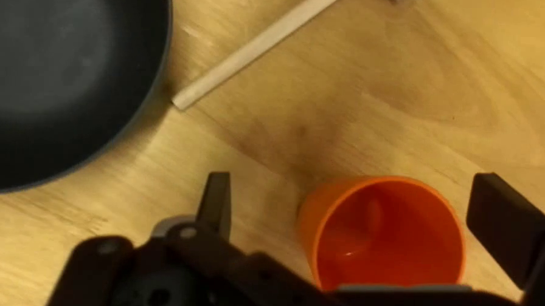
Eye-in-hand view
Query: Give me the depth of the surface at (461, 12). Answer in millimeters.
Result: The camera is 302mm from the surface at (461, 12).
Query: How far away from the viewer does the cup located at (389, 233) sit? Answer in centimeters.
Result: Looks like 28.6cm.
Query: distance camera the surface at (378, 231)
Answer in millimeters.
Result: It's roughly 298mm from the lens.
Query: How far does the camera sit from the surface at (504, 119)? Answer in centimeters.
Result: It's 31.4cm away.
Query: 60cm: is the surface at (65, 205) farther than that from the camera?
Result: nope
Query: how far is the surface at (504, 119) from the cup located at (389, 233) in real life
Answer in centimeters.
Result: Best guess: 11.9cm.
